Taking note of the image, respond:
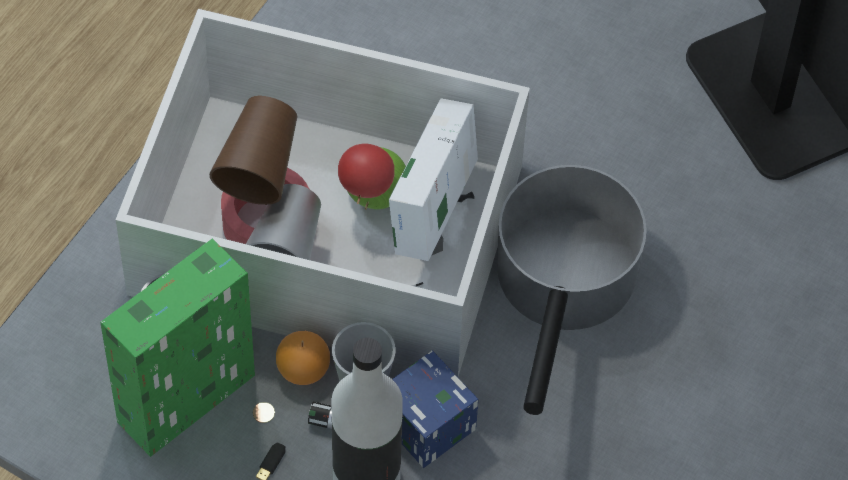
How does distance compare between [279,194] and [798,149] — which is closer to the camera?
[279,194]

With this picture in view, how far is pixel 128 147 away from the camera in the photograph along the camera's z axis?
426.6cm

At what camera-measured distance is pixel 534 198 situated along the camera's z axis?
3148mm

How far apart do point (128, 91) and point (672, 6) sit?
1.253 m

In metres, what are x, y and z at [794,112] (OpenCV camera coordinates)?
(0.452, -0.156, 3.259)

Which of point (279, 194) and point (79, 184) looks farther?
point (79, 184)

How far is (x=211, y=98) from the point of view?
3259 mm

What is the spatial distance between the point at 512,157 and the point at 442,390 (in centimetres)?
29.2

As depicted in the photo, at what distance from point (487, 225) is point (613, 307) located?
0.211 meters

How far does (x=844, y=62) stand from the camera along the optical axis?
3074mm

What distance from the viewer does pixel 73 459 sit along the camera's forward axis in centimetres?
300.9

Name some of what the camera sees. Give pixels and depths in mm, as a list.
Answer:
- pot (567, 256): 3154 mm
- cup (257, 152): 3015 mm

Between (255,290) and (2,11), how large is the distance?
152.4 centimetres

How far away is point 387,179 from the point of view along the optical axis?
3072 millimetres

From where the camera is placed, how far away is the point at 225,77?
3.214 meters

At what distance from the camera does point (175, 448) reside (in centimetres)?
301.9

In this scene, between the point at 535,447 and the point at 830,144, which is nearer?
the point at 535,447

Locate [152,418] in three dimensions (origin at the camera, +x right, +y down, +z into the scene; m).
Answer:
(-0.299, 0.197, 2.944)
